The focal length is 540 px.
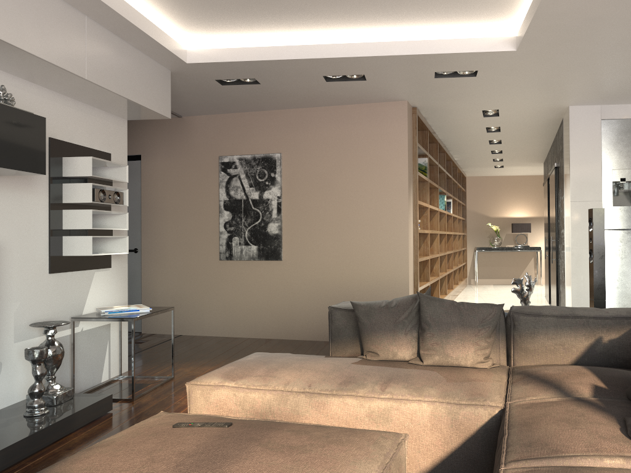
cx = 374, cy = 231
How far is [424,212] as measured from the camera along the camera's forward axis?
22.1ft

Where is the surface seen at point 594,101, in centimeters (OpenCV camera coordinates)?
(230, -135, 568)

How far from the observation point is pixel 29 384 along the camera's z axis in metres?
3.40

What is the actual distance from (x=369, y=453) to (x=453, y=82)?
12.7ft

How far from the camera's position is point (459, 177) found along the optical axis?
11.2 metres

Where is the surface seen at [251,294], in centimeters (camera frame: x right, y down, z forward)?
(-136, 69, 598)

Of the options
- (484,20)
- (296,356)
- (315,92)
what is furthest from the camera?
(315,92)

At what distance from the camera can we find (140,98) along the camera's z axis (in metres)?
4.02

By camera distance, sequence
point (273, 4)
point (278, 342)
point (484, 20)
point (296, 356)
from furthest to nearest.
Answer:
1. point (278, 342)
2. point (484, 20)
3. point (273, 4)
4. point (296, 356)

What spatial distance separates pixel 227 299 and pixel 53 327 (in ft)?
9.14

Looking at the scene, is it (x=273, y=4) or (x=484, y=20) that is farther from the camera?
(x=484, y=20)

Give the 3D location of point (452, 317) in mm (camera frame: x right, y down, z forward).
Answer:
(410, 457, 2869)

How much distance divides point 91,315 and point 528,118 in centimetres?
503

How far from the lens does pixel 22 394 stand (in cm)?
334

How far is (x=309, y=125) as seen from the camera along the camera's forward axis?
5826mm

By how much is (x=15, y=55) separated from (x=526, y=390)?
315 cm

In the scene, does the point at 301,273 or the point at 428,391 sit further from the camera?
the point at 301,273

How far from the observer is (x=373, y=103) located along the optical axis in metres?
5.65

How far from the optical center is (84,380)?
3939mm

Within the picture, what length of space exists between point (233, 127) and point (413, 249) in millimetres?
2412

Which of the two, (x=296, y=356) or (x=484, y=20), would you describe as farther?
(x=484, y=20)

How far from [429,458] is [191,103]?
179 inches

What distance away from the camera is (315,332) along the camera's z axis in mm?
5784
